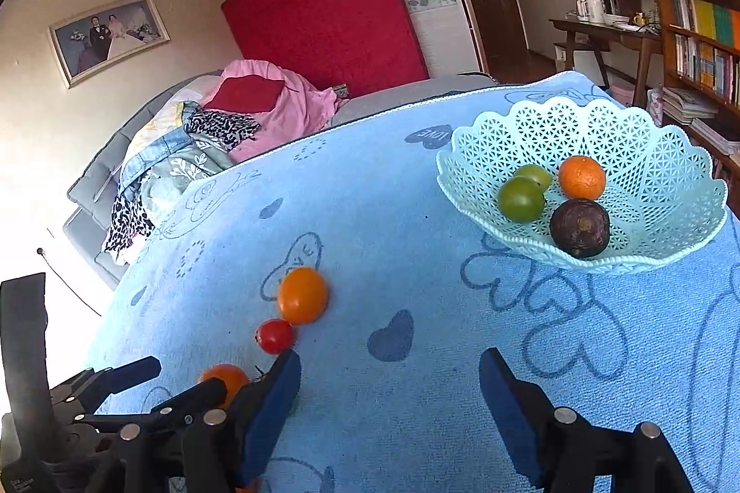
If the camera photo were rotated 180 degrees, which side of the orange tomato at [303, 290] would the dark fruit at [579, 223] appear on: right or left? left
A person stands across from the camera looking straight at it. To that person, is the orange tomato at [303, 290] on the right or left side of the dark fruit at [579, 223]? right
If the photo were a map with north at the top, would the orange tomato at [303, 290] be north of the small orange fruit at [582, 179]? no
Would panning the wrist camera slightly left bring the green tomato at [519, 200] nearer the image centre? no
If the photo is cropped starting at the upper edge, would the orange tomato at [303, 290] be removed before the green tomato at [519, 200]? no
